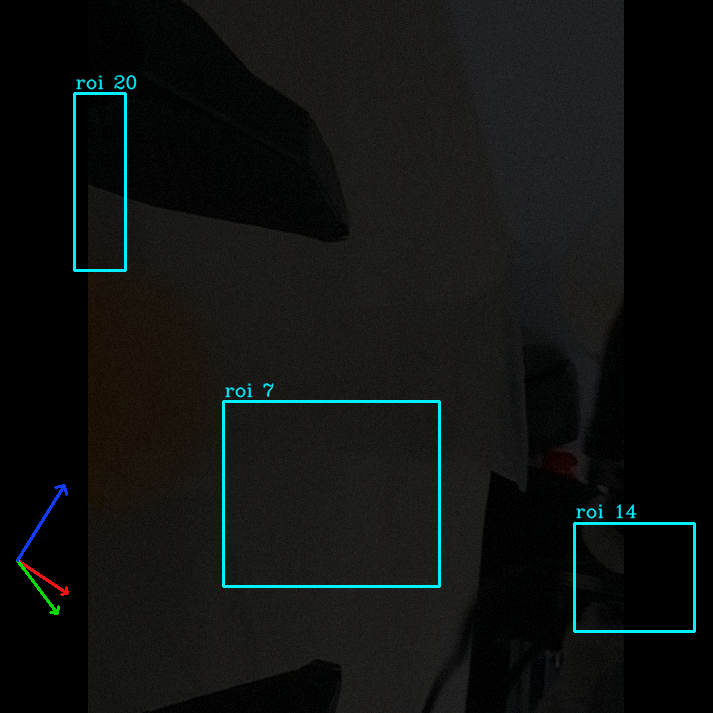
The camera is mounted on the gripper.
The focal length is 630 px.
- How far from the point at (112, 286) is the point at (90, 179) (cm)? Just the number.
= 15.6
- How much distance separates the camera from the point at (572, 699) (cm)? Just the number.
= 23.6
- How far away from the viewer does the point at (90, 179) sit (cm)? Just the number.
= 7.8
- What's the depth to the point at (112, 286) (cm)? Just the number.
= 22.4
